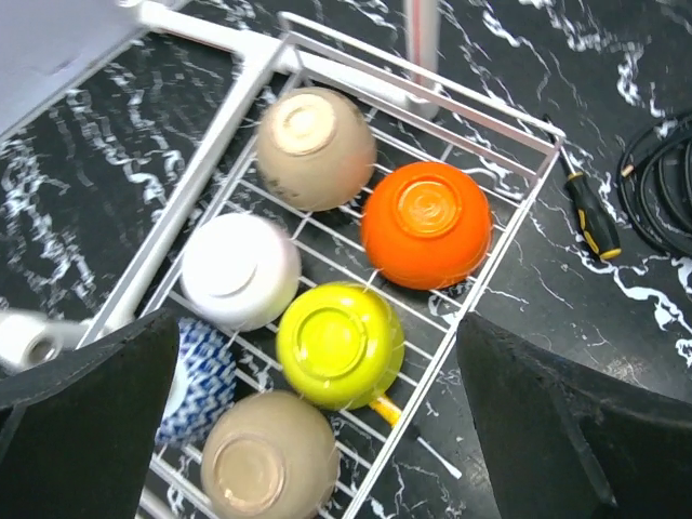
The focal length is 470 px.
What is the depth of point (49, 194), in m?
0.568
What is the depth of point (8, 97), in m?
0.590
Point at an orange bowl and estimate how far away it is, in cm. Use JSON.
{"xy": [427, 222], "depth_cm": 36.9}
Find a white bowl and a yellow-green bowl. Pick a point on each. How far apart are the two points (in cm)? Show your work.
White bowl: pixel (240, 271), depth ≈ 39.2 cm
Yellow-green bowl: pixel (342, 344), depth ≈ 36.6 cm
Difference in the image plane ≈ 10.1 cm
Depth difference = 39.2 - 36.6 = 2.6 cm
Straight-line distance = √(difference in the image plane² + depth difference²) = √(10.1² + 2.6²) = 10.4 cm
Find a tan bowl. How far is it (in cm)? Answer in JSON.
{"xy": [315, 145], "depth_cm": 39.3}
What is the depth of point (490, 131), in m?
0.480
